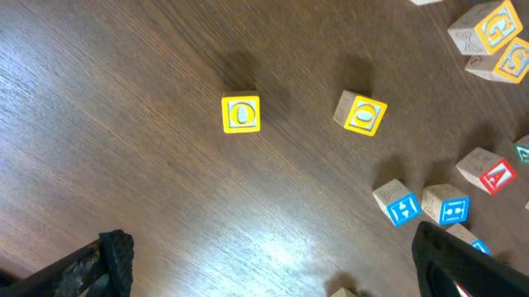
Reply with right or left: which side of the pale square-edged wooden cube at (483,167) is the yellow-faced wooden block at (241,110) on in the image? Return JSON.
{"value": "left"}
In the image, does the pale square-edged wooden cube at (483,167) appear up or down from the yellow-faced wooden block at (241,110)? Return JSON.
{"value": "down"}
